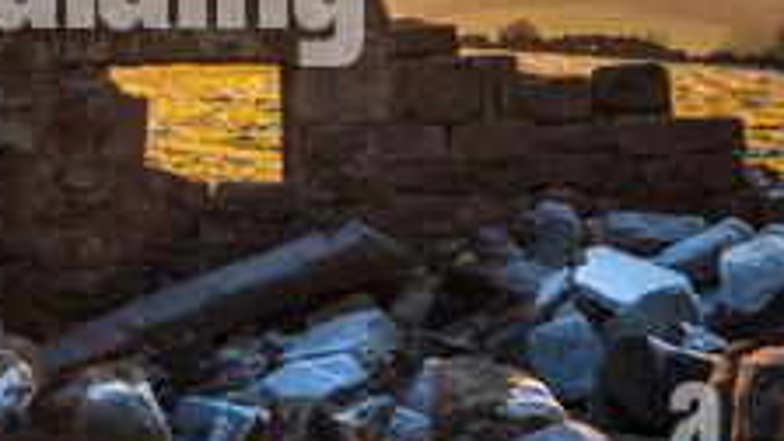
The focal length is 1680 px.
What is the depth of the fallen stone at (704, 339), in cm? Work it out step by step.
Opposite edges: (677, 332), (727, 349)
Physical size ≈ 24.7 cm
Apparent size = √((727 − 677)² + (349 − 332)²) = 53 px
Distance = focal length × physical size ÷ apparent size = 1680 × 24.7 ÷ 53 = 782.9 cm
